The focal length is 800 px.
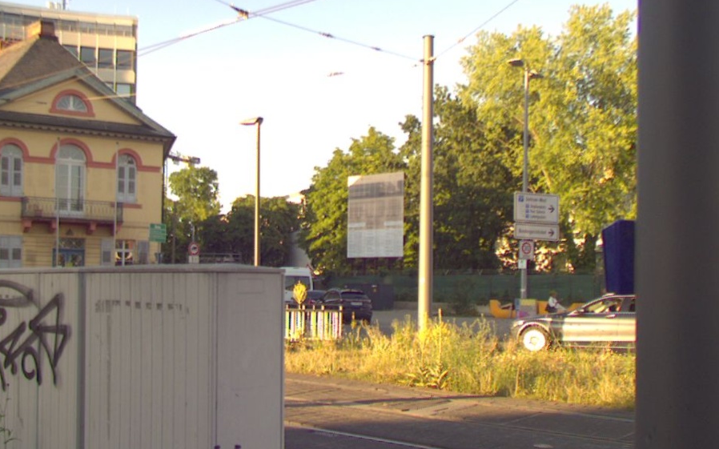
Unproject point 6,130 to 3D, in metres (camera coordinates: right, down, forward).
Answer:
(-16.43, -4.27, 35.52)

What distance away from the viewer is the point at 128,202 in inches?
1529

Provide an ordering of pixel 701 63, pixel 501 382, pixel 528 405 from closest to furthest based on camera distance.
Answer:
pixel 701 63
pixel 528 405
pixel 501 382

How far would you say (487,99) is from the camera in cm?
6301

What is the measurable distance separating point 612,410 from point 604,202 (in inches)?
2049

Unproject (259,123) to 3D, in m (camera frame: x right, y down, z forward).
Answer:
(-2.06, -1.98, 16.12)

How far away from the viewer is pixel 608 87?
59.2m

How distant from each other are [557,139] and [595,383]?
46396 millimetres

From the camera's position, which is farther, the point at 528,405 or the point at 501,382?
the point at 501,382

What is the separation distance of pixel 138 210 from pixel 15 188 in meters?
6.06

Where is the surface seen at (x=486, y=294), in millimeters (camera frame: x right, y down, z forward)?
(7901, 4366, 52550)

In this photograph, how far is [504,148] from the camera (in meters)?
67.3

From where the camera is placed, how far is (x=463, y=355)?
12217 millimetres

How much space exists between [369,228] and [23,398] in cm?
5092

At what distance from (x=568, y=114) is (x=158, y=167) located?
29132 millimetres

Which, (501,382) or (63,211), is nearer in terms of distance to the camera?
(501,382)

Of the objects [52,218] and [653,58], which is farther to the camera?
[52,218]

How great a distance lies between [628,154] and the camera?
59149 millimetres

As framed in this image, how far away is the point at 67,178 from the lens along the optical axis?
123 ft

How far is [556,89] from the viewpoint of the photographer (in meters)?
56.9

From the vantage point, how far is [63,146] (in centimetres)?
3713

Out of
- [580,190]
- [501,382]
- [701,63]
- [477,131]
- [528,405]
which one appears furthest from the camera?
[477,131]

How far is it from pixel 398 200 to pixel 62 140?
27563mm
